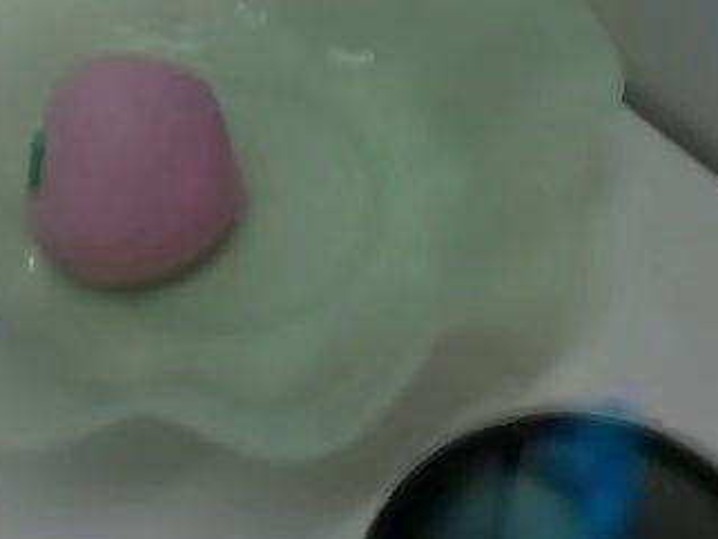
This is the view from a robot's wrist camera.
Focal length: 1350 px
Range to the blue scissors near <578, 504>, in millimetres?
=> That's 268 mm.
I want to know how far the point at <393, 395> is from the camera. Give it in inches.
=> That's 13 in.
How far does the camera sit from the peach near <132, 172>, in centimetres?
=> Approximately 36 cm.
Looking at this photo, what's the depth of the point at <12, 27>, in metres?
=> 0.41 m.
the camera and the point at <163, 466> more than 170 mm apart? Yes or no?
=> Yes
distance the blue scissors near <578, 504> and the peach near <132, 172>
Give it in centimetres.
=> Around 15 cm, point to point.
